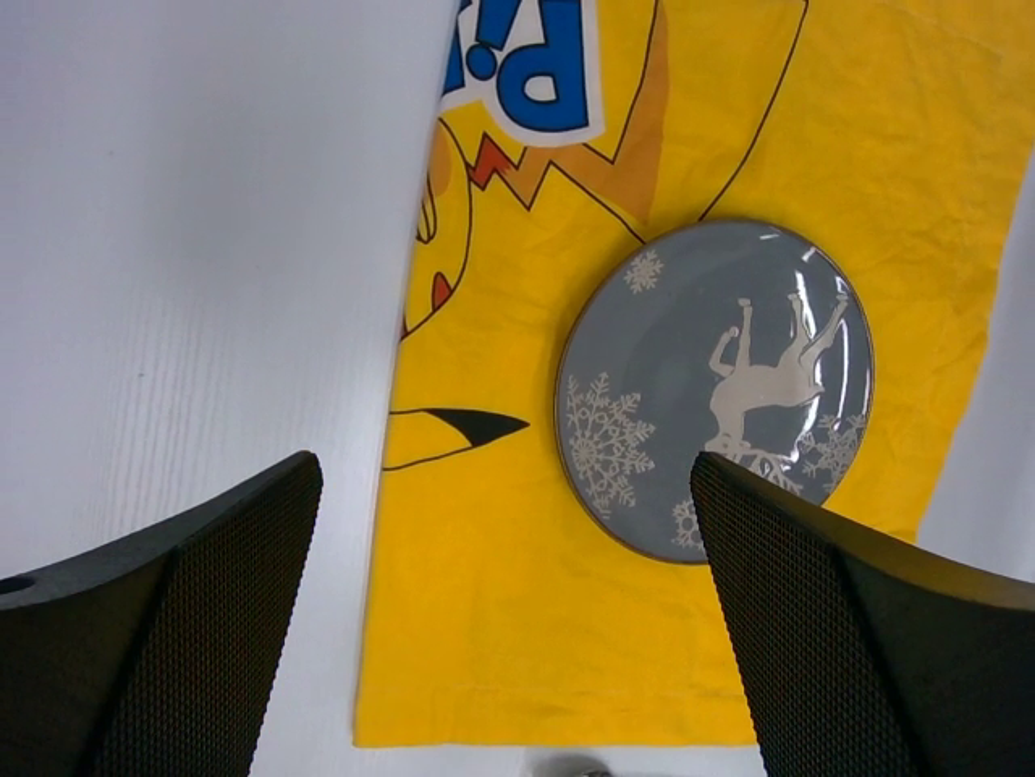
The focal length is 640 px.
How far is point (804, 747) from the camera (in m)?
0.097
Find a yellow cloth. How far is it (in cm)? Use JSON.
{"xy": [519, 627], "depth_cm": 40.1}
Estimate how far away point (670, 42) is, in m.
0.351
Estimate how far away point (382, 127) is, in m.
0.329
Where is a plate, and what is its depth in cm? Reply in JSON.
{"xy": [723, 340], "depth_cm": 38.8}
